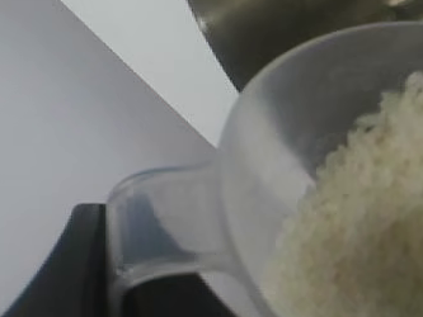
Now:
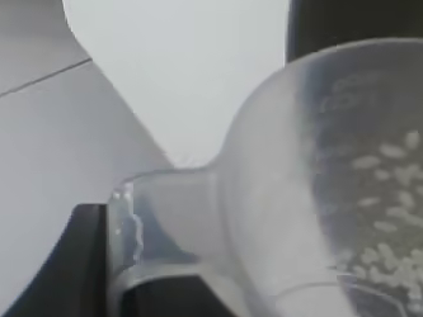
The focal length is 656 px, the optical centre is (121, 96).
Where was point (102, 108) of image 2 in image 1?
[29, 8]
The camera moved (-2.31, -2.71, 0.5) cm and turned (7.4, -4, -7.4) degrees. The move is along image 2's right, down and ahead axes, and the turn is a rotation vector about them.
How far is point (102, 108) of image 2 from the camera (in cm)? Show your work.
In image 1: (29, 8)
Lens distortion: small
With the camera's turn undone = (29, 8) rotated by (-7.4, 4, 7.4) degrees = (82, 85)
Parallax in y = 85 - 108 = -23 px
Pixels from centre = 85 - 96 = -11 px
Depth = (focal length × move down - pixels from centre × move ahead) / parallax = (656 × (-2.71) - (-11) × 0.5) / (-23) = (-1777.76 - (-5.5)) / (-23) = -1772.26 / (-23) = 77.1 cm
